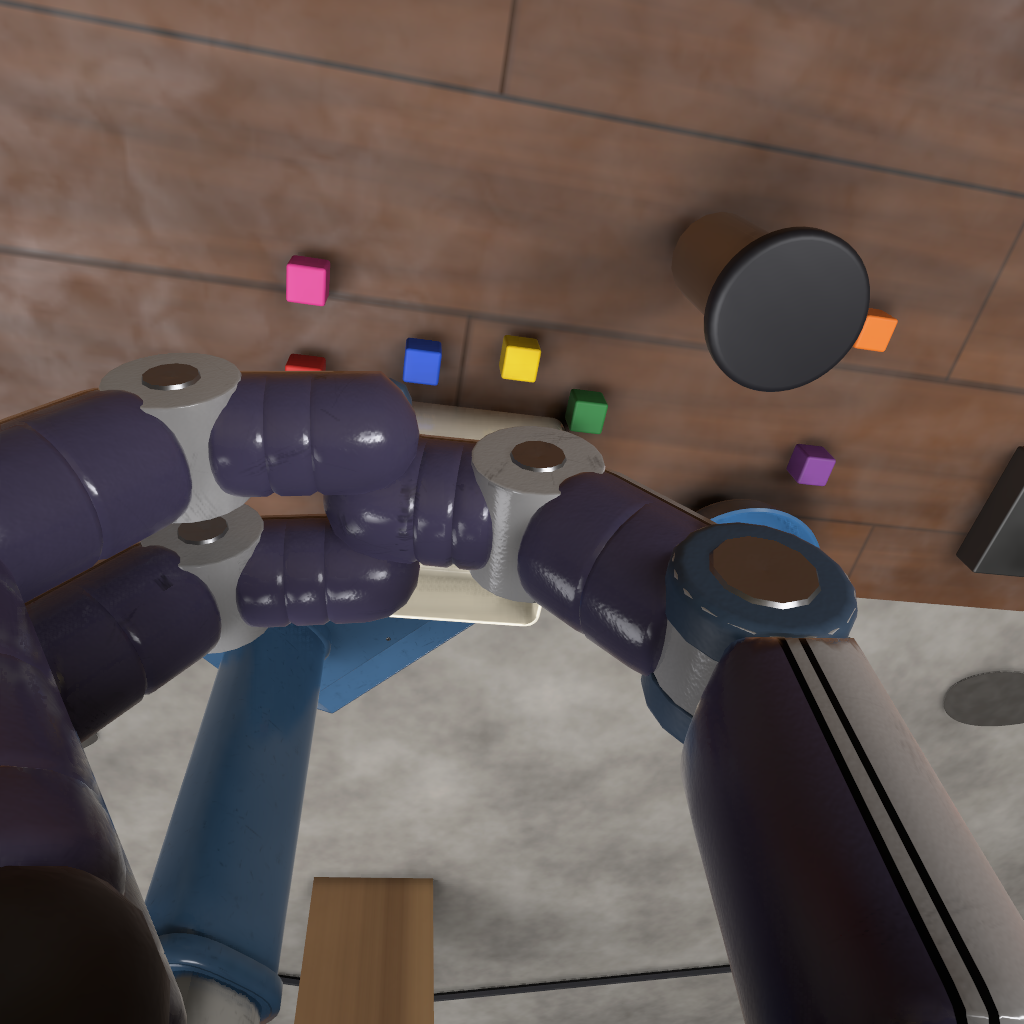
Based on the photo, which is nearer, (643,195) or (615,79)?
(615,79)

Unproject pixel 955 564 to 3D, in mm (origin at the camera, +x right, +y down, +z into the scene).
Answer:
(361, 43, 613)

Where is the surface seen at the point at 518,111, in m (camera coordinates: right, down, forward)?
(0.004, -0.218, 0.409)

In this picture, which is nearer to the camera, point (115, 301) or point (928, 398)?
point (115, 301)

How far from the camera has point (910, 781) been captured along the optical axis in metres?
0.061

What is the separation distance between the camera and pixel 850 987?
5.0 centimetres

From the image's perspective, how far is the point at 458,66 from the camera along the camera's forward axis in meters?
0.395

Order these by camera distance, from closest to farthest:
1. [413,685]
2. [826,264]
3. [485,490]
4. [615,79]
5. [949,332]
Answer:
[485,490]
[826,264]
[615,79]
[949,332]
[413,685]

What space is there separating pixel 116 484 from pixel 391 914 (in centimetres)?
232.2

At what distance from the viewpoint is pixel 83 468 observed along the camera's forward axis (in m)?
0.079

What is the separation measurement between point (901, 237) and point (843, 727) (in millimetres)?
491

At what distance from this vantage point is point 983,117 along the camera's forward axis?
433 mm

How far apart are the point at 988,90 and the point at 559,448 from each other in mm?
475

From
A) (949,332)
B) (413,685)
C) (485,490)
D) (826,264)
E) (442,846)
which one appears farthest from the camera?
(442,846)

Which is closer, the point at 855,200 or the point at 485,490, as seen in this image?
the point at 485,490

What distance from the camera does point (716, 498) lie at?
55.6 cm

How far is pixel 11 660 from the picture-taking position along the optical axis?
5.6 centimetres

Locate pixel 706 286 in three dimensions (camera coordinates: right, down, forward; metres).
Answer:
(0.098, -0.114, 0.380)

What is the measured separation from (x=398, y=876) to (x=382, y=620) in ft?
4.000

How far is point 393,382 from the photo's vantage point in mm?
103

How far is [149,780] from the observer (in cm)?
187.5

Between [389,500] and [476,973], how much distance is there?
2.862 meters

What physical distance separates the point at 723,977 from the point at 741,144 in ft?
9.819
